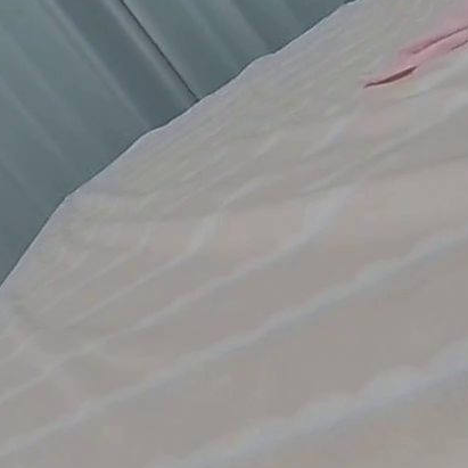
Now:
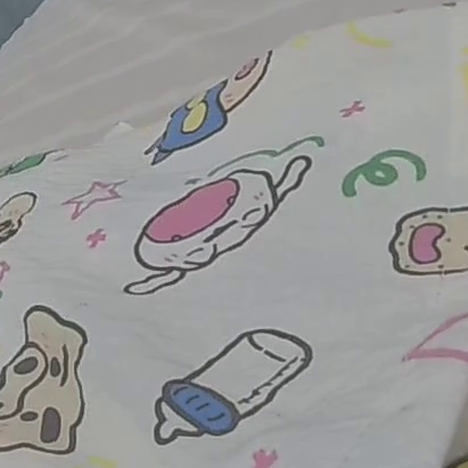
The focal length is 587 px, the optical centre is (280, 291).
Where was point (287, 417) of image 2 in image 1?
out of view
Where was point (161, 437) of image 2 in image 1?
out of view
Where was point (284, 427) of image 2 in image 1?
out of view
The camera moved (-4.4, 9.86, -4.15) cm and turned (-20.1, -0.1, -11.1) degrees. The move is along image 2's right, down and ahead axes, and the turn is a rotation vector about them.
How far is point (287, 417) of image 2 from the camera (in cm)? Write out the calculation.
Match in image 1: out of view, so can't triangulate
Depth ≈ 11.2 cm
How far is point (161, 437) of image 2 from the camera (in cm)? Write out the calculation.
Match in image 1: out of view, so can't triangulate
Depth ≈ 12.2 cm
